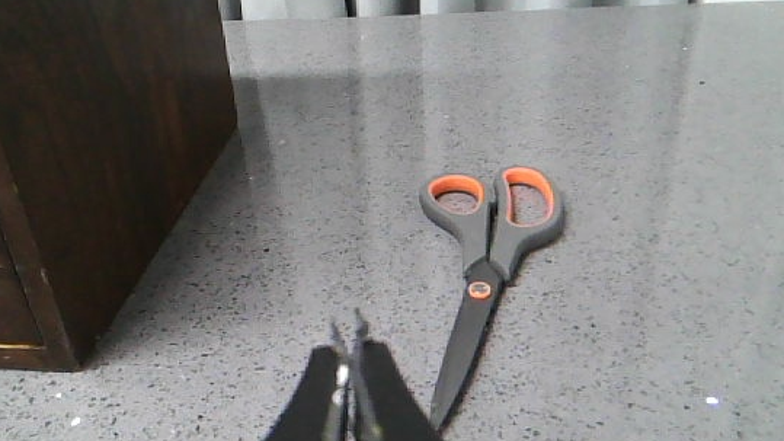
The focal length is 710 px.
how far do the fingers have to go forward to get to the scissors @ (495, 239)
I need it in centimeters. About 23.3 centimetres
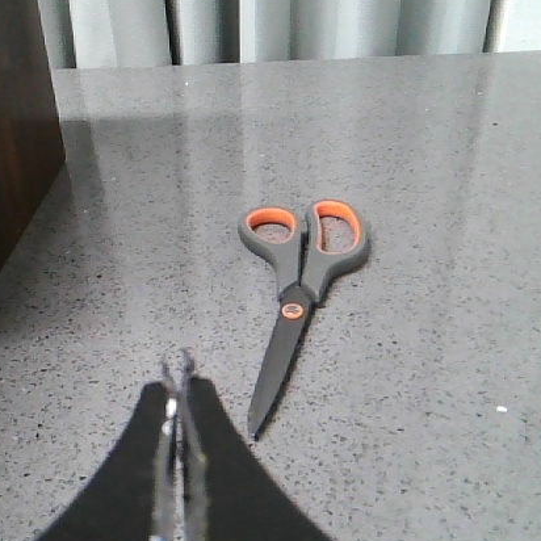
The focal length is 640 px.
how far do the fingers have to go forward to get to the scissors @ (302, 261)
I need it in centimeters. About 24.7 centimetres
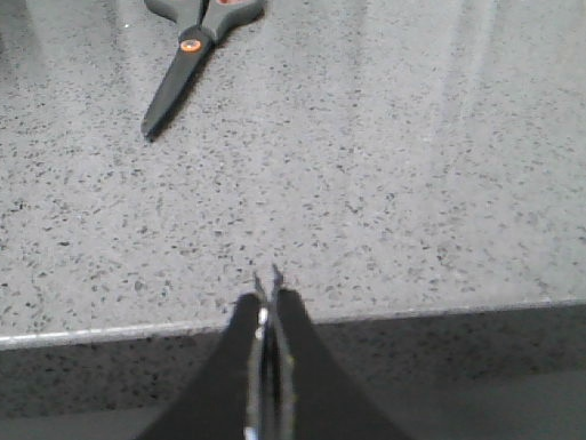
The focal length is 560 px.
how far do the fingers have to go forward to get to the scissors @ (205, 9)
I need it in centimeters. About 26.5 centimetres
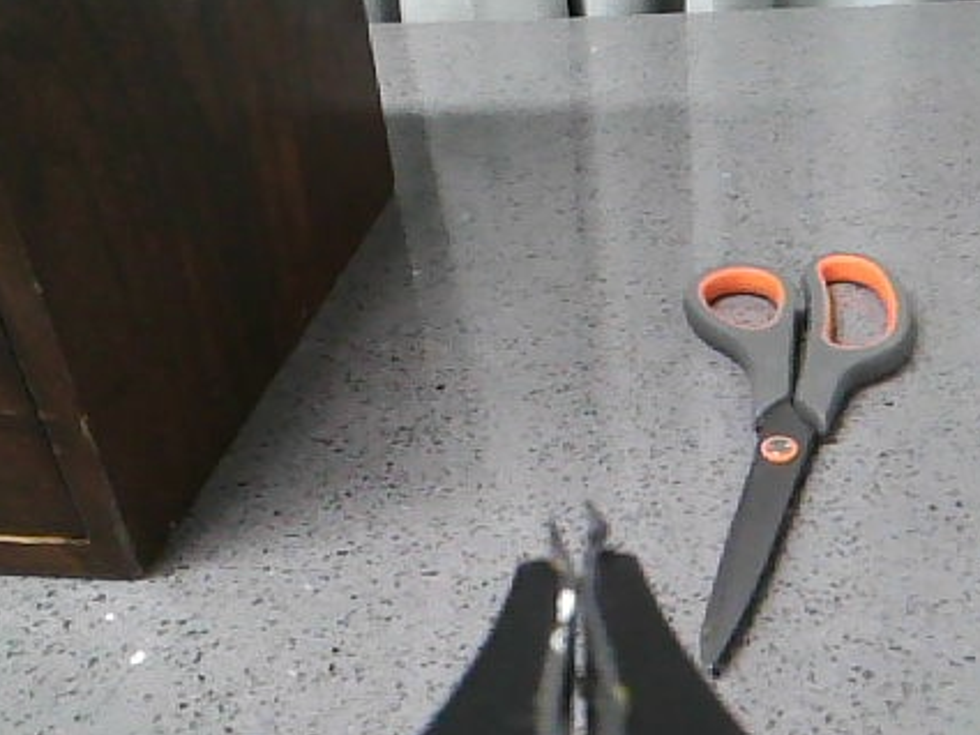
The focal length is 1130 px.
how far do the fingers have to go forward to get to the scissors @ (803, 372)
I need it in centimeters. About 23.4 centimetres
